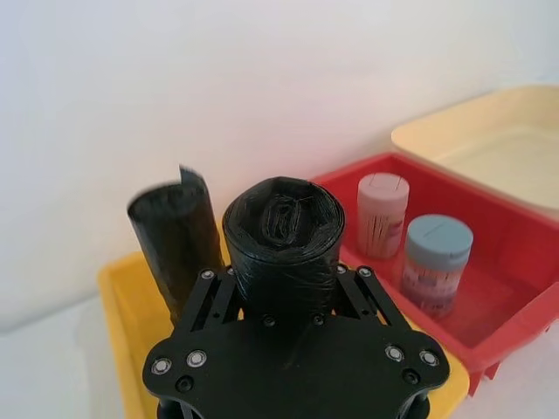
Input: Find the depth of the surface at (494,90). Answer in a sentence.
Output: The range from the camera to the surface at (494,90) is 606 millimeters.
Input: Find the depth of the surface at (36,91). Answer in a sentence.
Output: The range from the camera to the surface at (36,91) is 270 millimeters.
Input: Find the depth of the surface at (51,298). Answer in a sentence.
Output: The range from the camera to the surface at (51,298) is 355 millimeters.
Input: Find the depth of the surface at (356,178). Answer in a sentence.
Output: The range from the camera to the surface at (356,178) is 435 millimeters.
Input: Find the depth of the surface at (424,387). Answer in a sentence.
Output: The range from the camera to the surface at (424,387) is 97 millimeters.
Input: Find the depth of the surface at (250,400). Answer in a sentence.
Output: The range from the camera to the surface at (250,400) is 93 millimeters.
